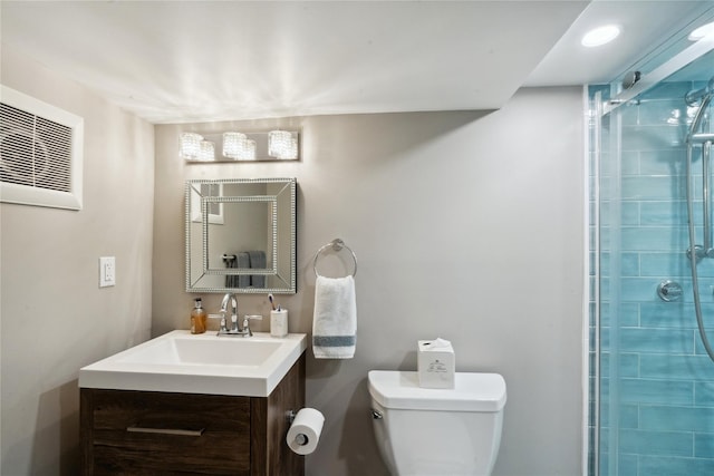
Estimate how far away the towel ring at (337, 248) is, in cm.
161.6
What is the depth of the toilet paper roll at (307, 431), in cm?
124.7
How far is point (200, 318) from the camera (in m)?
1.615
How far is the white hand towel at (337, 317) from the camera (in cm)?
147.8
